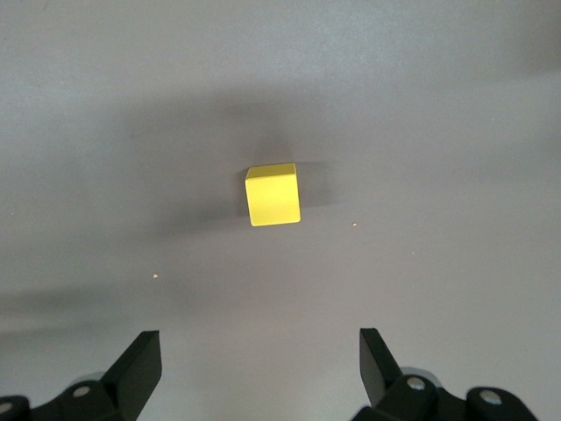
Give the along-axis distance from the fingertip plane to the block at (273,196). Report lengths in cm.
17 centimeters
